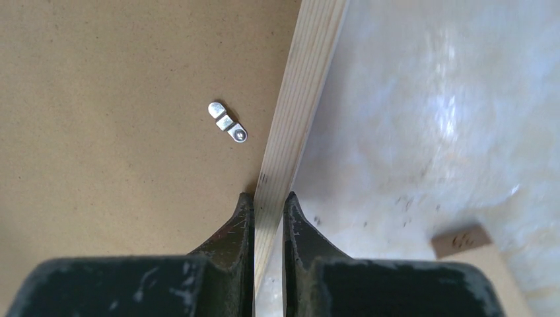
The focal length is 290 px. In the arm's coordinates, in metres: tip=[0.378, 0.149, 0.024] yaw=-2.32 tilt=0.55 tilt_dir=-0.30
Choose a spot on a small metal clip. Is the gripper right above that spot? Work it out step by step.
Small metal clip: pixel (228, 125)
Spot straight below the gripper: (275, 194)
Offset right in the image ~ -0.023 m
Offset up in the image ~ 0.038 m
Image right, in the arm's axes = (cos(yaw), sin(yaw)) = (cos(-2.32), sin(-2.32)) = (-0.681, -0.732)
Image up, in the arm's axes = (-sin(yaw), cos(yaw)) = (0.732, -0.681)
Move = offset right * image right + offset up * image up = -0.023 * (-0.681, -0.732) + 0.038 * (0.732, -0.681) = (0.043, -0.009) m
Target = tip + move = (0.378, 0.149) + (0.043, -0.009) = (0.421, 0.140) m
Length of the move = sqrt(0.043**2 + (-0.009)**2) = 0.044 m
Lined up (within 0.02 m)? 0.044 >= 0.02, so no
